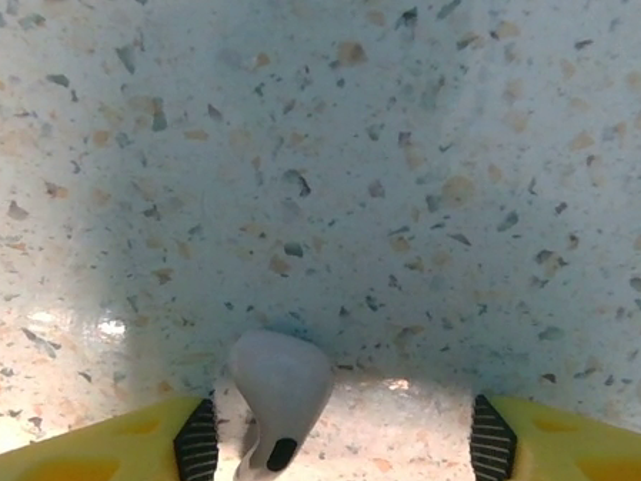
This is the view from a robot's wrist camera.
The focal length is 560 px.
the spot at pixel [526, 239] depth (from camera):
3.2 inches
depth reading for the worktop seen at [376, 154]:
3.1 inches
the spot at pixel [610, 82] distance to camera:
2.9 inches
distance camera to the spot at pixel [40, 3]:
2.9 inches
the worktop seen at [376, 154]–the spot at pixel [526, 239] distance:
1.0 inches
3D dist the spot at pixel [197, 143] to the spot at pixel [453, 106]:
1.4 inches
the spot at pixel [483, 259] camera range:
3.3 inches
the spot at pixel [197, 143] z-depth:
3.1 inches
